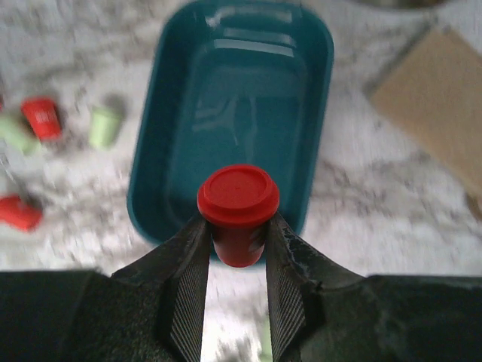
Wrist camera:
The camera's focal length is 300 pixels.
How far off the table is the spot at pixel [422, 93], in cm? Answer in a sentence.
Measured up from the table, the spot at pixel [422, 93] is at 2.0 centimetres.
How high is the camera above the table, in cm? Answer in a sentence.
The lens's height over the table is 32.6 centimetres.
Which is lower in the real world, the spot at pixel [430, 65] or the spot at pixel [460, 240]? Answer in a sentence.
The one that's lower is the spot at pixel [460, 240].
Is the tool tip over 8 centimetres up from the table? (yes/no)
yes
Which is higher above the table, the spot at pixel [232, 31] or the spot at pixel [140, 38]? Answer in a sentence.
The one that's higher is the spot at pixel [232, 31].
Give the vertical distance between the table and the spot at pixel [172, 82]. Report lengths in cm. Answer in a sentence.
The spot at pixel [172, 82] is 3.7 centimetres above the table.
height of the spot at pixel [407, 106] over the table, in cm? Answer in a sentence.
Measured up from the table, the spot at pixel [407, 106] is at 2.0 centimetres.
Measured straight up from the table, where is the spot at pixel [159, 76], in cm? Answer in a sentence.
The spot at pixel [159, 76] is 6.2 centimetres above the table.
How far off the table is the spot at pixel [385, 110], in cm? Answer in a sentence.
The spot at pixel [385, 110] is 1.9 centimetres above the table.
